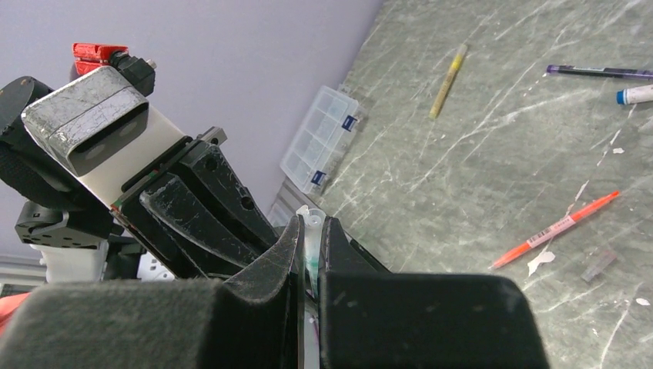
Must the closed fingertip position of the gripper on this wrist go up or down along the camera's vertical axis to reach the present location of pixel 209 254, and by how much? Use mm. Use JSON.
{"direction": "down", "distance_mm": 26}

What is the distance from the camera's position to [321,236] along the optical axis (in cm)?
11.7

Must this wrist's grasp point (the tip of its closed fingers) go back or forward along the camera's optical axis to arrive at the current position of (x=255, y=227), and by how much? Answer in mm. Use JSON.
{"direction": "forward", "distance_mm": 56}

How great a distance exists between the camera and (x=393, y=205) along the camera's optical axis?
0.522m

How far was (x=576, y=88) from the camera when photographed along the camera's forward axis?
0.374m

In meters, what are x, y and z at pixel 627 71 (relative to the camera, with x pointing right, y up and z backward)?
(0.301, 0.113, -0.337)

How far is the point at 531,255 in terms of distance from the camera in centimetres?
35.8

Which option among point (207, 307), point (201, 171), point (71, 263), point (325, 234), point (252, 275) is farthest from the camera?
point (71, 263)

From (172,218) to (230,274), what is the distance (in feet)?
0.191

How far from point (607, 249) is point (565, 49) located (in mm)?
238

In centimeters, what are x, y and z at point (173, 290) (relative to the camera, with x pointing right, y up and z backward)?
(-1.6, -1.1, -3.4)

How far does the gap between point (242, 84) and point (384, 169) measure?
321mm

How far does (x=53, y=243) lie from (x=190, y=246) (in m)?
0.176

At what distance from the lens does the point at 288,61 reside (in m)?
0.675

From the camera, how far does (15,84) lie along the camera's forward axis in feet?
0.643

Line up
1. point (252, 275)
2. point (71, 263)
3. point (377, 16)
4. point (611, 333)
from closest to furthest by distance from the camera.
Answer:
point (252, 275)
point (611, 333)
point (71, 263)
point (377, 16)

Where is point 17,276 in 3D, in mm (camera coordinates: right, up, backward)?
(-520, -154, -546)

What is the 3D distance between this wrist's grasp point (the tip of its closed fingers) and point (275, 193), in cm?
64.1

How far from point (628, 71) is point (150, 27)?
0.642 metres

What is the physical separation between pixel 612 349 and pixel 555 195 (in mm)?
149

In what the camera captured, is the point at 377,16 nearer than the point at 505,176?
No

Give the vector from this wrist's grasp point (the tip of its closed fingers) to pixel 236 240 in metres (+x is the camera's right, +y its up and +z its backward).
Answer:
(-0.051, -0.015, -0.049)

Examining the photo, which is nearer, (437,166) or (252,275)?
(252,275)

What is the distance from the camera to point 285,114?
0.715 metres

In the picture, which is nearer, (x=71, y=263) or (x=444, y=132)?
(x=71, y=263)

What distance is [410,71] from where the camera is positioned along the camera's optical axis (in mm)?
583

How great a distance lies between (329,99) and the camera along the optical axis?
67.0 cm
